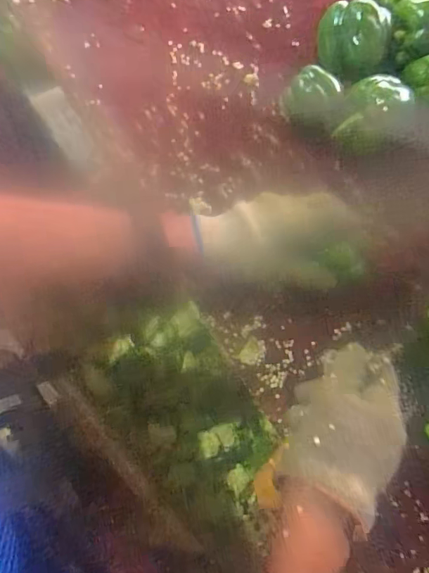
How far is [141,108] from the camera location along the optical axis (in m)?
0.47

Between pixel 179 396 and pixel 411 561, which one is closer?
pixel 411 561

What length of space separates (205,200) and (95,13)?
0.25 metres

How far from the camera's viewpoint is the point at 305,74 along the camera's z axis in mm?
445

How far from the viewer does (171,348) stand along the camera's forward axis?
633 millimetres

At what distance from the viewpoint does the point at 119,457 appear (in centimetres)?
49.4

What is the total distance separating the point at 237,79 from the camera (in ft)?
1.60

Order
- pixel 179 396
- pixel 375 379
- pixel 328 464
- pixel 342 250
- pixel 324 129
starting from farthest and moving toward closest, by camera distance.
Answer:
1. pixel 179 396
2. pixel 324 129
3. pixel 342 250
4. pixel 375 379
5. pixel 328 464

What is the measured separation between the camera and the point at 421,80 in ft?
1.47

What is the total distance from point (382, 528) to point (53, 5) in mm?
643

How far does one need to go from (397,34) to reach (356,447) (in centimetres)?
41.1

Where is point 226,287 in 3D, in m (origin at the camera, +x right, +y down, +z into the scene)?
(0.012, 0.001, 0.450)

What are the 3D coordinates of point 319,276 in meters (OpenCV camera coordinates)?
(0.101, -0.010, 0.427)

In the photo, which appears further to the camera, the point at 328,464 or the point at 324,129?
the point at 324,129

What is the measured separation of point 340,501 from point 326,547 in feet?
0.11

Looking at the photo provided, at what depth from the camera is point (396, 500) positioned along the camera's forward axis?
454 mm

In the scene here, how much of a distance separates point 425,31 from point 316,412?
0.40 meters

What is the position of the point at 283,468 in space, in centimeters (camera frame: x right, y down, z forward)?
(4.5, 12.1, 29.5)

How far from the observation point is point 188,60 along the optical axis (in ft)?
1.59

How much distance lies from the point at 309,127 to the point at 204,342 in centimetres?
35.4

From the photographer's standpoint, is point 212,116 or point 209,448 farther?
point 209,448

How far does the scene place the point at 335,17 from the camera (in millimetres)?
460

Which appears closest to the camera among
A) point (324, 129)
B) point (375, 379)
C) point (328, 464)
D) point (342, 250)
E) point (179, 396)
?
point (328, 464)
